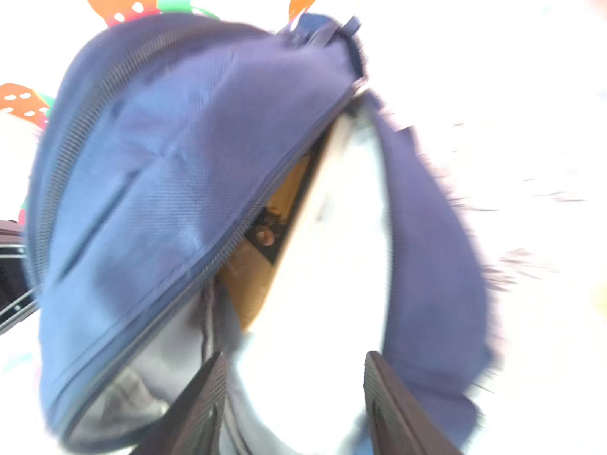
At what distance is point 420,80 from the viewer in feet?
0.814

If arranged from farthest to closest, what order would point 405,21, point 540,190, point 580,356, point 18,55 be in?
point 18,55
point 405,21
point 540,190
point 580,356

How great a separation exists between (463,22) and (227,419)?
0.401 meters

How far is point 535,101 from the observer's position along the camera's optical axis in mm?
182

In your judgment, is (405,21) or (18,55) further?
(18,55)

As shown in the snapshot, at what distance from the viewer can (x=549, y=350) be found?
15.1cm

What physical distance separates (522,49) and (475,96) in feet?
0.125

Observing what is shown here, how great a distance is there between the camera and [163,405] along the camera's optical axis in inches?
6.21

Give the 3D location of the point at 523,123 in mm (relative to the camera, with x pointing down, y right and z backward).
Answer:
(-69, 155, -185)

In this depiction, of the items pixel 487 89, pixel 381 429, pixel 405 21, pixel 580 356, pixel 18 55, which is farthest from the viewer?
pixel 18 55

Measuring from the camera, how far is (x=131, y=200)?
97 mm

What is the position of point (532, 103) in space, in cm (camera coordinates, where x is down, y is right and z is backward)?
(-8.2, 16.1, -18.3)

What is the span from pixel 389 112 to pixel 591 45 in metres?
0.135

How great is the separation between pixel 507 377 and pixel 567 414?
0.084 feet

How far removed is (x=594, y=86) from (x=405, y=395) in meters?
0.213

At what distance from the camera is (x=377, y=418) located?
8.3cm

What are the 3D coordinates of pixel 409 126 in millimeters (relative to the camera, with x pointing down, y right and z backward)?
(-89, 99, -243)

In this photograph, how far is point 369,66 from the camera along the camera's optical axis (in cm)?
29.9

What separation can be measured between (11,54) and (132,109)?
69.4 centimetres

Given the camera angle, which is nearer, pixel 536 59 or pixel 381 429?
pixel 381 429

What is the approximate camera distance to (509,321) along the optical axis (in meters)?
0.165

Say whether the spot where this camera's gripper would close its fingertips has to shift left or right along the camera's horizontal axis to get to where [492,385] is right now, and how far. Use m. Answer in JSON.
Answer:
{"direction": "right", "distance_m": 0.120}

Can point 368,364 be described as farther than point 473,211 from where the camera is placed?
No

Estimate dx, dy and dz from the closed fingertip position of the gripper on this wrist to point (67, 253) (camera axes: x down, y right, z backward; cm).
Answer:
(-3.8, -9.1, -0.5)

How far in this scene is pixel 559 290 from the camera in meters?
0.154

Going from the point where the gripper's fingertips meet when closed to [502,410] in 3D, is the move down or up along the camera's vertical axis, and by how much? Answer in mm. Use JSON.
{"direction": "down", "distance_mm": 53}

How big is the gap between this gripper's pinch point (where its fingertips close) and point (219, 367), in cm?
2.6
